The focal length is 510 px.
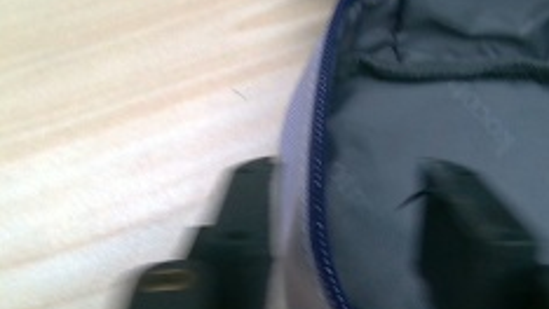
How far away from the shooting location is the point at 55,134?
16.2 centimetres

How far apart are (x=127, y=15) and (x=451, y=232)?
0.471 feet

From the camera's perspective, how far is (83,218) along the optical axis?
5.88 inches

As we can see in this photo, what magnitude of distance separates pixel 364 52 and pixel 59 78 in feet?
0.329

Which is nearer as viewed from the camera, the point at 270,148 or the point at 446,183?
the point at 446,183

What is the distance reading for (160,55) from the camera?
6.91 inches

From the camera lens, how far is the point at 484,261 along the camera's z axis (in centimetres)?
7.1

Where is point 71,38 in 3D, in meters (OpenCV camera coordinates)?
(-0.069, -0.039, 0.180)

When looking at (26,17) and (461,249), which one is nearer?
(461,249)

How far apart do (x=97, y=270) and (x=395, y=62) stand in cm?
11.1

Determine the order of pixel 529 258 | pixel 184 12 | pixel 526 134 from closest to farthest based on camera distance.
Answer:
pixel 529 258 → pixel 526 134 → pixel 184 12

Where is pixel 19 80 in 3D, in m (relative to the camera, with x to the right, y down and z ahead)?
(-0.083, -0.024, 0.172)

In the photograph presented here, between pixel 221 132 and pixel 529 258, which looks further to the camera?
pixel 221 132

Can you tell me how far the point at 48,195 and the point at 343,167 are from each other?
8.7 centimetres

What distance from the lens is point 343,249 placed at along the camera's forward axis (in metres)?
0.128

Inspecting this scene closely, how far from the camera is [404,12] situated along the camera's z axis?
0.172 m

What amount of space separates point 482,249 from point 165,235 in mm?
97

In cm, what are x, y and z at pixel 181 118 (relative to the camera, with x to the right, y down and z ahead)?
(-2.9, -1.1, 16.4)

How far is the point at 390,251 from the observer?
0.127 m

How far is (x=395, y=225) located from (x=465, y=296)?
5.7cm

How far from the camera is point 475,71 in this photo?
0.166m

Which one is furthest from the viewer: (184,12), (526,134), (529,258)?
(184,12)

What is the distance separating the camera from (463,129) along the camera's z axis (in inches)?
6.22
